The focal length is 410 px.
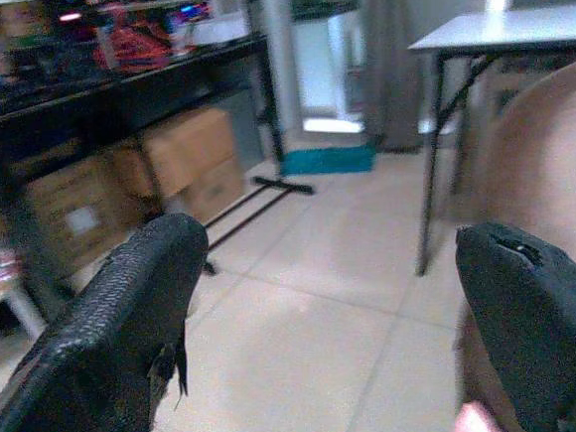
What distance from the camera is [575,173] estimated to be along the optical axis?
0.59 meters

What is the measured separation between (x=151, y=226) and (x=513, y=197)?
59.7 cm

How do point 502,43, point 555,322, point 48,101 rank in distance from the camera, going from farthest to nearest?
point 48,101
point 502,43
point 555,322

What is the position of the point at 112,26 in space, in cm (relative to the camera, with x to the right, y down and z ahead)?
(-52.8, -57.2, 122.5)

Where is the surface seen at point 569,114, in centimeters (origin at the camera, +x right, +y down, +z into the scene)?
(44.1, -15.8, 61.5)

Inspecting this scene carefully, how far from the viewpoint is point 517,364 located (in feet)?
0.25

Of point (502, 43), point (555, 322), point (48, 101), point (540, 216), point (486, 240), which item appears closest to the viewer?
point (555, 322)

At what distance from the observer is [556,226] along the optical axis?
55.9cm

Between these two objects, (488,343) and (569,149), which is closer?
(488,343)

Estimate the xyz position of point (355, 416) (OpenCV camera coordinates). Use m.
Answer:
(0.154, 0.458, 0.929)

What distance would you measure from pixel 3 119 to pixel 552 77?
4.039 ft

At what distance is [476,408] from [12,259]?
1182 millimetres

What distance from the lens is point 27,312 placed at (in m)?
1.23

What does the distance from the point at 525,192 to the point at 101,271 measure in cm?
62.0

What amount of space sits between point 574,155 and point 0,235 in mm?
1334

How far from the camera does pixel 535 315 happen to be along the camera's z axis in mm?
71

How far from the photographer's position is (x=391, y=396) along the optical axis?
95.4cm

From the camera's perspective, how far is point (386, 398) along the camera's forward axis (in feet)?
3.12

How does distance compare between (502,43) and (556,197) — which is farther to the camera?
(502,43)

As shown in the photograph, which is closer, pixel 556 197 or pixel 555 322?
pixel 555 322

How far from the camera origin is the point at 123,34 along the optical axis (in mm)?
1228

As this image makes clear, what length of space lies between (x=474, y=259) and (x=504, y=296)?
0.042ft

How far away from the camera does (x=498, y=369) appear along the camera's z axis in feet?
0.26
